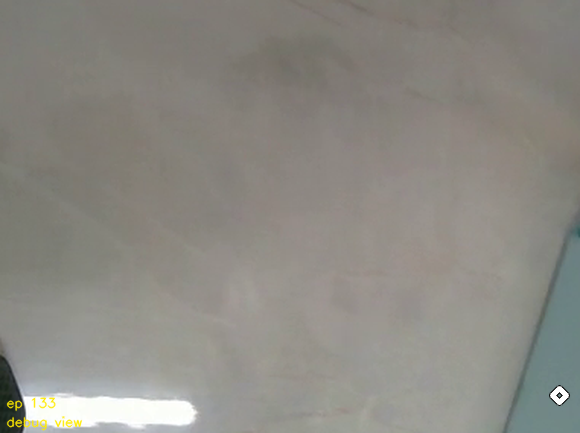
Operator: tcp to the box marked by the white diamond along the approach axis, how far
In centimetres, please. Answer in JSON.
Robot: {"answer_cm": 6.0}
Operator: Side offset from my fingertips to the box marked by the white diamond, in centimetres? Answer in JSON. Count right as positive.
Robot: {"right_cm": 7.8}
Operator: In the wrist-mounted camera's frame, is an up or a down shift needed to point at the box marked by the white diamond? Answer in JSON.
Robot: {"answer": "down"}
